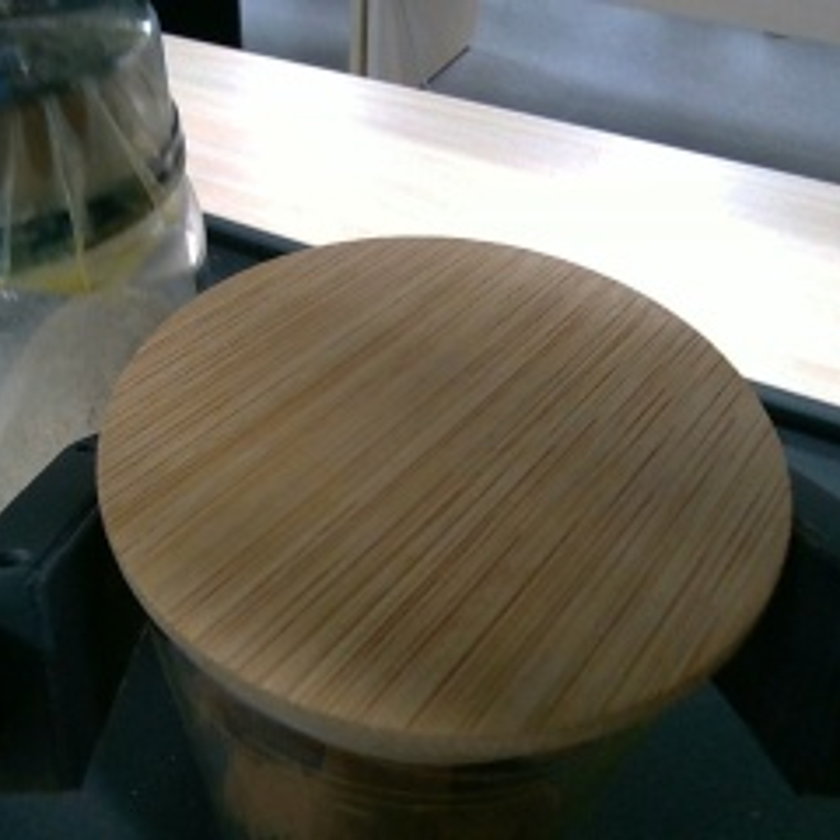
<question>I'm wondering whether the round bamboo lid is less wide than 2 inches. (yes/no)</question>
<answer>no</answer>
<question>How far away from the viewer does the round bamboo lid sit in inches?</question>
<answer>2.8</answer>
